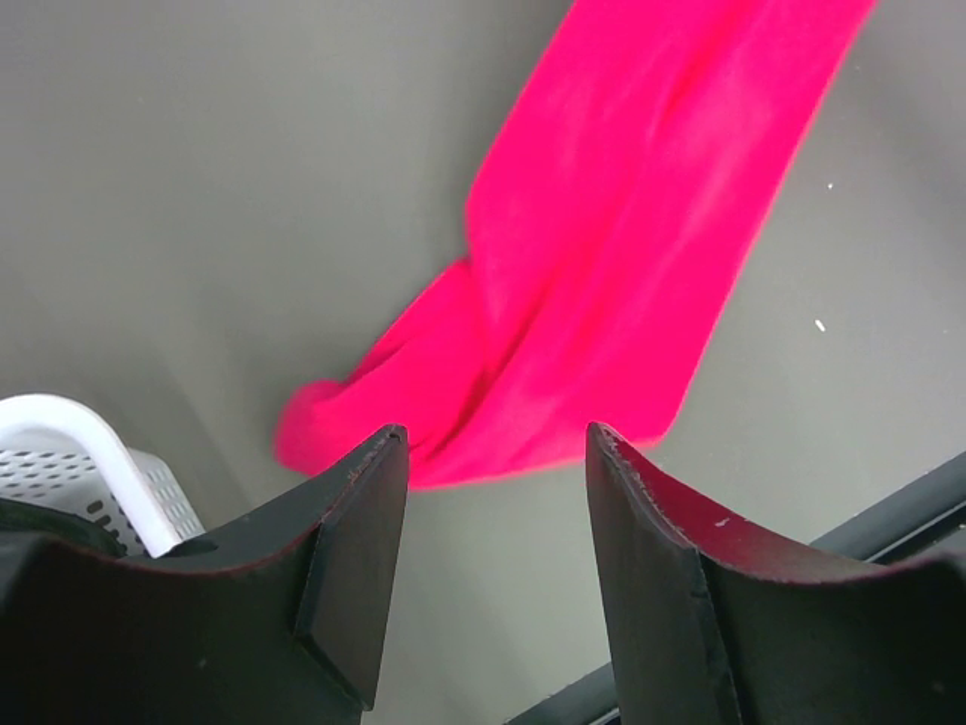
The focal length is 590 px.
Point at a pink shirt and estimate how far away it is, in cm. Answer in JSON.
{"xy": [604, 271], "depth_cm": 33.7}
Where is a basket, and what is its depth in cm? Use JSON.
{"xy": [76, 437], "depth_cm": 23.8}
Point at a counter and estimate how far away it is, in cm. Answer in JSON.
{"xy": [183, 195], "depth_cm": 34.7}
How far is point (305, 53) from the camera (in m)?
0.352
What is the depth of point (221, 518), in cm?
34.5
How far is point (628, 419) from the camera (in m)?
0.354
